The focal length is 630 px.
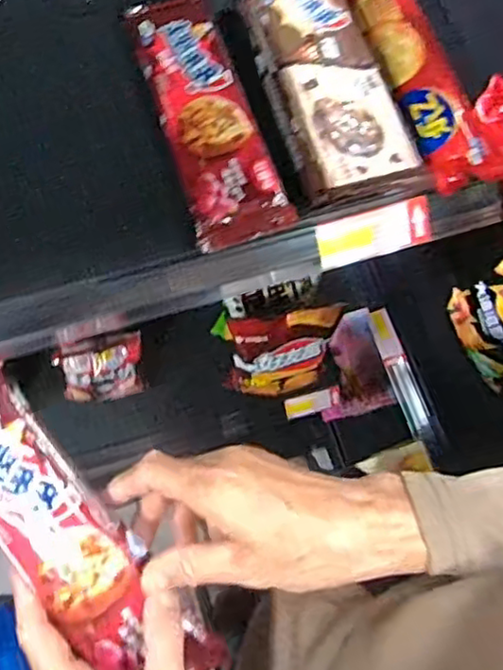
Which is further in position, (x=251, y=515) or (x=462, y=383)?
(x=462, y=383)

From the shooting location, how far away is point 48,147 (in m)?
0.813

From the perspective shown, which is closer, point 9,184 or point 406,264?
point 9,184

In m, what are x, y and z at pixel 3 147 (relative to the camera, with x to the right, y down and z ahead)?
(-0.336, -0.253, 0.785)

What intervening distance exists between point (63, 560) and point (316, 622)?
6.20 inches

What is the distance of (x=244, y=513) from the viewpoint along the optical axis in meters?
0.370

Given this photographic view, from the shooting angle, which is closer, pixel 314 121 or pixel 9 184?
pixel 314 121

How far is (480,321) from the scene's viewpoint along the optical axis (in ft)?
3.298

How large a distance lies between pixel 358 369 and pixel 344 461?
7.61 inches

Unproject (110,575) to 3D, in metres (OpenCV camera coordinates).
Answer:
(-0.088, 0.140, 0.403)

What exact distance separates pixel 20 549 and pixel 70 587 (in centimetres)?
3.7

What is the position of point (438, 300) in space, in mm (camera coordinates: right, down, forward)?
(303, -71, 1128)

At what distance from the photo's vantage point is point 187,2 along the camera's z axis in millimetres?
503

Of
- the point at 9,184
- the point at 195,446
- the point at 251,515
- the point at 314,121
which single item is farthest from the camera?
the point at 195,446

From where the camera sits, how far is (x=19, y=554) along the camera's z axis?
39.4 cm

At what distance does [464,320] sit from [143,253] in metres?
0.505

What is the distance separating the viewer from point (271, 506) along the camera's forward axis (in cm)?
37.1

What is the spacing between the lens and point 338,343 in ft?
4.325

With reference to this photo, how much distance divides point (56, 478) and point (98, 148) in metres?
0.579

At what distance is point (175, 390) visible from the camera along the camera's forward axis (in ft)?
3.641

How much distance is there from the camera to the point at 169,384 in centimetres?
110.2

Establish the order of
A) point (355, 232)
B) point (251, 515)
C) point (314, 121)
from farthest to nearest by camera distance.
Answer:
point (355, 232) → point (314, 121) → point (251, 515)

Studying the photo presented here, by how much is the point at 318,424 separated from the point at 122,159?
74.6 centimetres
